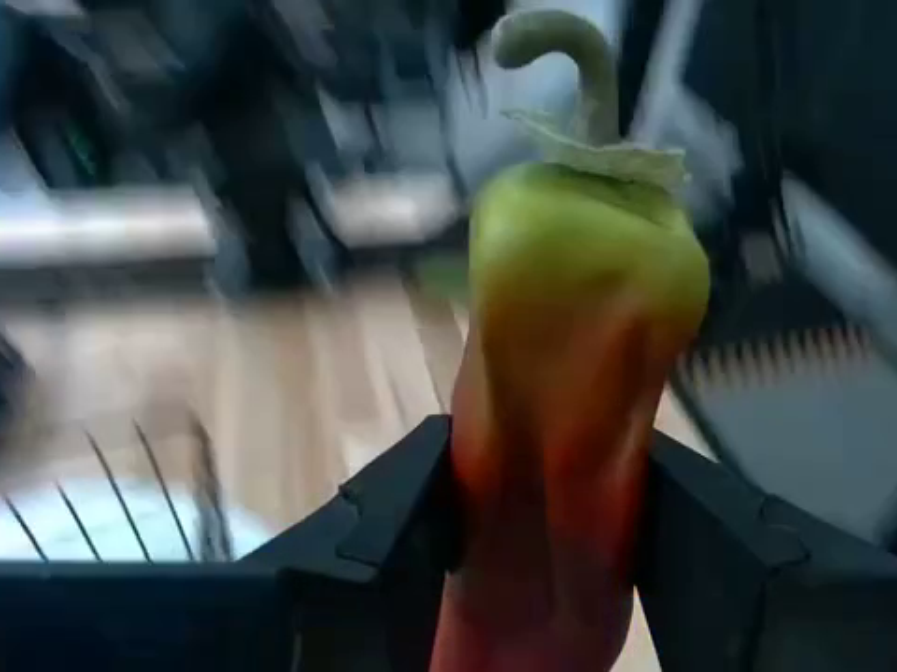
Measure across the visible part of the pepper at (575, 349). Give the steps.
Physical size ≈ 2.8 cm
Endpoints: (468, 338), (676, 360)
Size in pixels = √((676 - 468)² + (360 - 338)²) = 209 px
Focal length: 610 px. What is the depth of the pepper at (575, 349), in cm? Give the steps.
Distance = focal length · physical size / size in pixels = 610 · 2.8 / 209 = 8.2 cm
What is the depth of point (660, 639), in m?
0.08
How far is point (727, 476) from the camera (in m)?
0.08
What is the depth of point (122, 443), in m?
0.47
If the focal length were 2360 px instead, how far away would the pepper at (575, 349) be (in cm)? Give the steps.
Distance = focal length · physical size / size in pixels = 2360 · 2.8 / 209 = 31.6 cm
